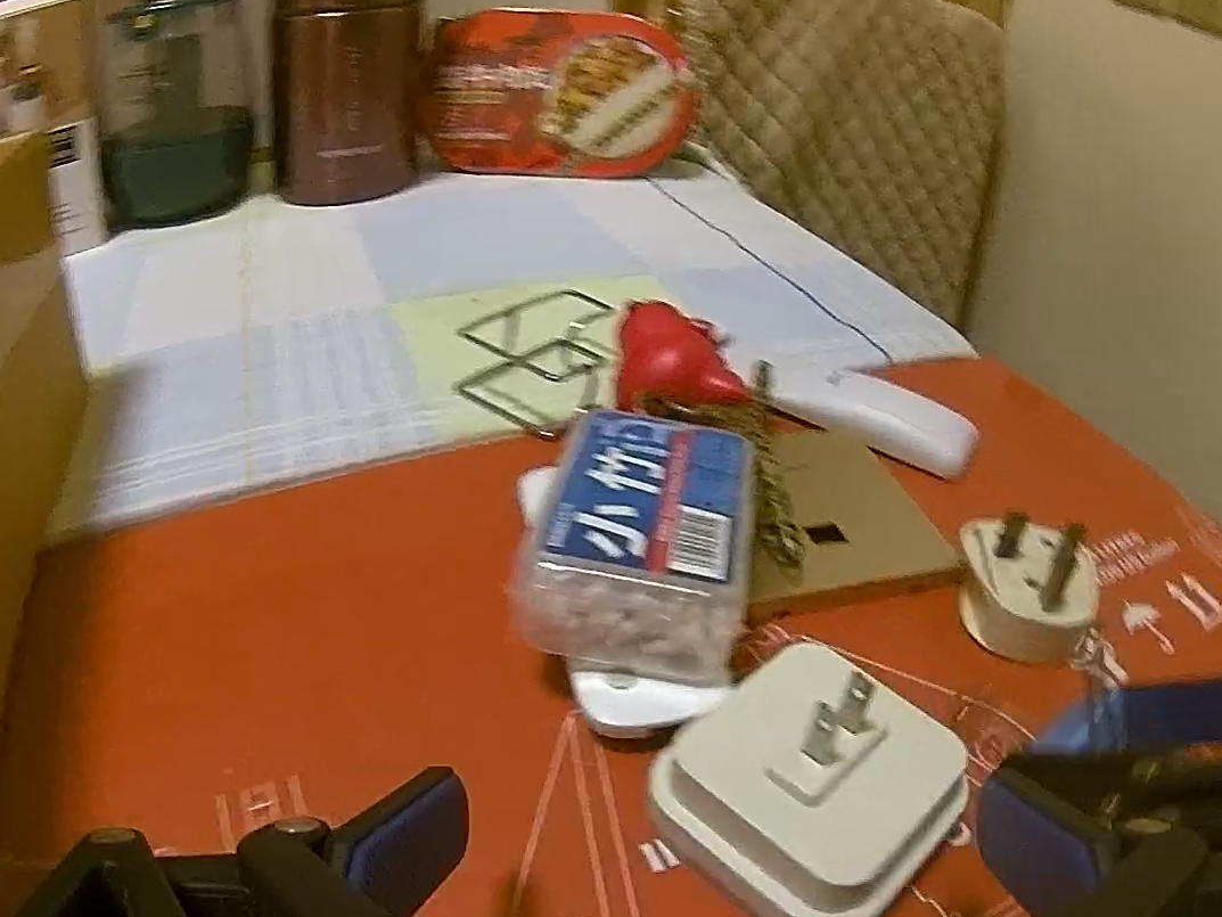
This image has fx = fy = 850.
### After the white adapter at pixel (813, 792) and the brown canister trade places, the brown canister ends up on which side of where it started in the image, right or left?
right

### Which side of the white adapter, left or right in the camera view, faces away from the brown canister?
right

